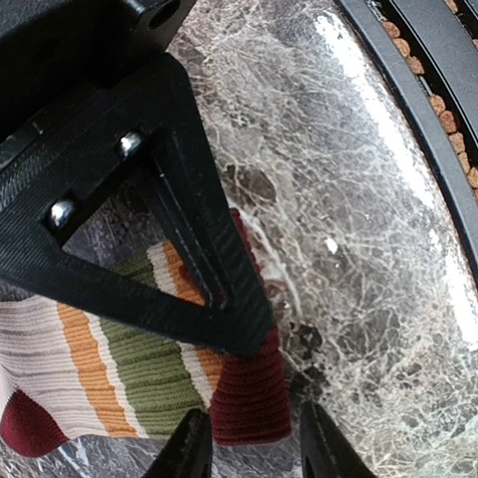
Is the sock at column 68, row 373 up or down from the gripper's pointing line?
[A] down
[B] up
A
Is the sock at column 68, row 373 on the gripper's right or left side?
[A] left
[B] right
A
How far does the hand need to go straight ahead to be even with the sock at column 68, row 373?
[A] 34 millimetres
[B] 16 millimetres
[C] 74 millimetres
A
